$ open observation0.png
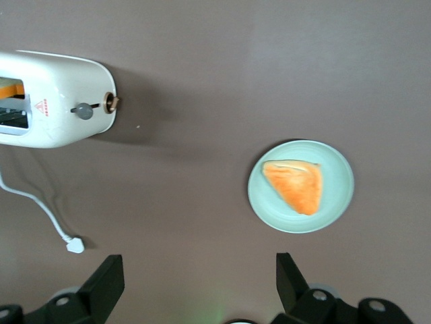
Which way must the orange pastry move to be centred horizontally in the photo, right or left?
left

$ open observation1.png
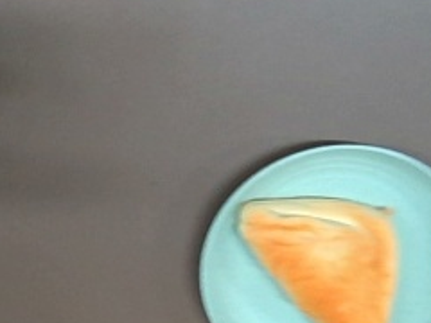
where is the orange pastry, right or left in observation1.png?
right

